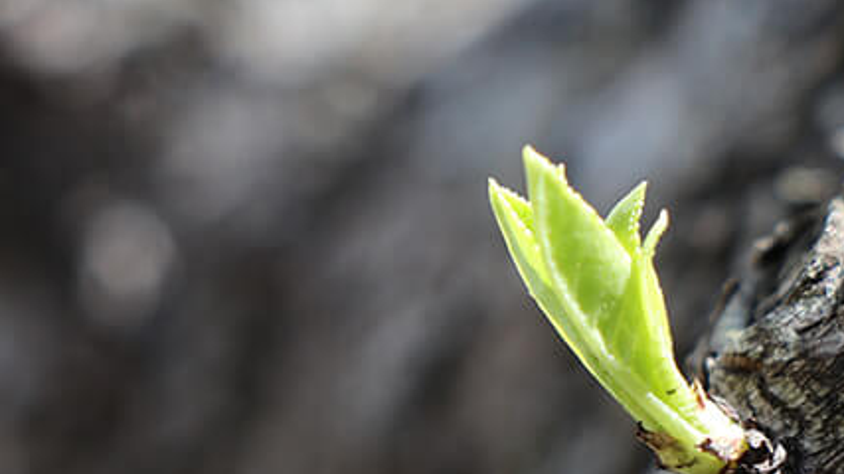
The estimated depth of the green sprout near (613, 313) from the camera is 9.6 centimeters.
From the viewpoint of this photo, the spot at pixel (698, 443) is 9.7 centimeters away.
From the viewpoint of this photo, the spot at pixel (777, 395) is 10.3 centimeters away.
